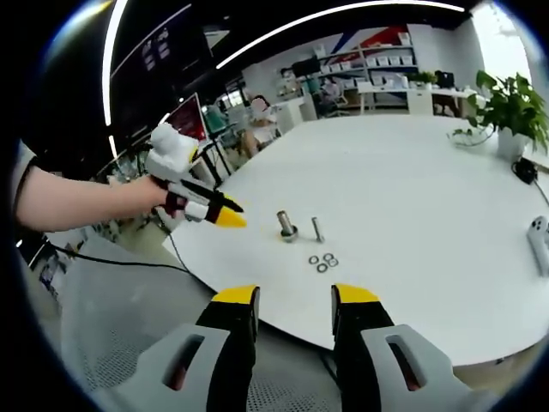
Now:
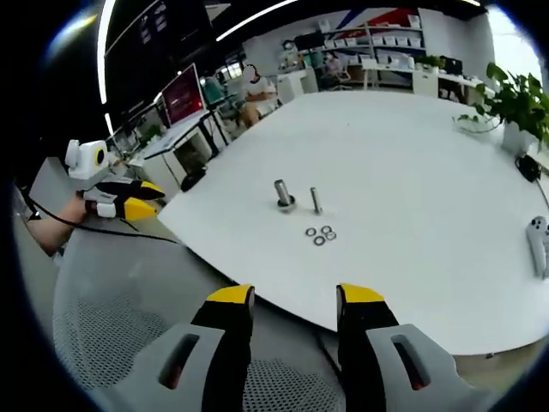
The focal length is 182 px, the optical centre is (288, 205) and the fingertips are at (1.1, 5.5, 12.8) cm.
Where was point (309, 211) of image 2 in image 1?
[311, 240]
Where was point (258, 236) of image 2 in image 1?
[262, 265]
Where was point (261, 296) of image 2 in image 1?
[266, 322]
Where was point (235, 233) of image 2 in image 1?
[239, 263]
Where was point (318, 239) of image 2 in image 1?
[321, 266]
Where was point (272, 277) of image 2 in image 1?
[276, 304]
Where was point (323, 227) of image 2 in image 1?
[325, 254]
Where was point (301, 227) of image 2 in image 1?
[304, 255]
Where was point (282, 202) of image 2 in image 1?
[285, 232]
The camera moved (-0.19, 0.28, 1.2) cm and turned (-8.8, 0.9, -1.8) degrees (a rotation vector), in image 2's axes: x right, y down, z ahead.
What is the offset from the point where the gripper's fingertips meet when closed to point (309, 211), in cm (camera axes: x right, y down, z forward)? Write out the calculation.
Same point in image 1: (311, 240)
Lens distortion: small
Without the rotation = (311, 240) rotated by (8.8, -0.9, 1.8) degrees = (307, 212)
Parallax in x = 307 - 309 = -2 px, too small to triangulate
Estimated depth ≈ 34.4 cm
Right of the camera = (x - centre x) × depth / focal length = (309 - 288) × 34.4 / 182 = 4.0 cm
Down from the camera = (y - centre y) × depth / focal length = (211 - 205) × 34.4 / 182 = 1.1 cm
Offset = (right, down, depth) - fingertips = (4.0, 1.1, 34.4) - (1.1, 5.5, 12.8) = (2.9, -4.4, 21.6) cm
Would the fingertips close on that exact spot? no
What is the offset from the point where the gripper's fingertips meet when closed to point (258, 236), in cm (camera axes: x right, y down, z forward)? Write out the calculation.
Same point in image 1: (262, 265)
Lens distortion: small
Without the rotation = (262, 265) rotated by (8.8, -0.9, 1.8) degrees = (259, 235)
Parallax in x = 259 - 258 = 1 px, too small to triangulate
Estimated depth ≈ 33.6 cm
Right of the camera = (x - centre x) × depth / focal length = (258 - 288) × 33.6 / 182 = -5.5 cm
Down from the camera = (y - centre y) × depth / focal length = (236 - 205) × 33.6 / 182 = 5.7 cm
Offset = (right, down, depth) - fingertips = (-5.5, 5.7, 33.6) - (1.1, 5.5, 12.8) = (-6.6, 0.2, 20.8) cm
Would the fingertips close on that exact spot? no
